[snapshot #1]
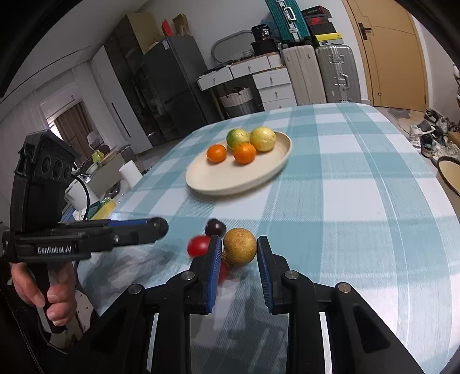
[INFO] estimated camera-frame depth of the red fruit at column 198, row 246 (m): 0.18
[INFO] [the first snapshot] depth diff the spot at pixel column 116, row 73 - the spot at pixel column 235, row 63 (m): 0.40
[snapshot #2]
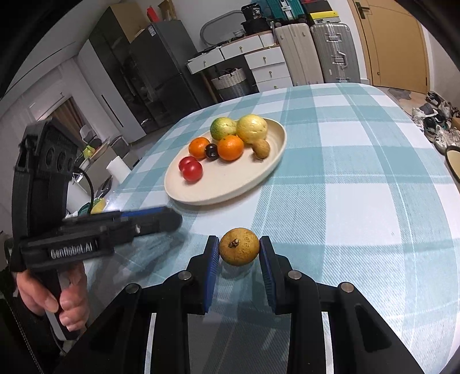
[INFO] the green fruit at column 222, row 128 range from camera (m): 0.28
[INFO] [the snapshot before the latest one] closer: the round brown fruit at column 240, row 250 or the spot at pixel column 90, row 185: round brown fruit at column 240, row 250
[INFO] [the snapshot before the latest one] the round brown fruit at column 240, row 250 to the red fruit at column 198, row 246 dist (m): 0.08
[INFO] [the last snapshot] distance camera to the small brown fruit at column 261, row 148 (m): 0.23
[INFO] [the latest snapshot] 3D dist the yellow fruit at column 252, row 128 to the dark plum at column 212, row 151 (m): 0.08
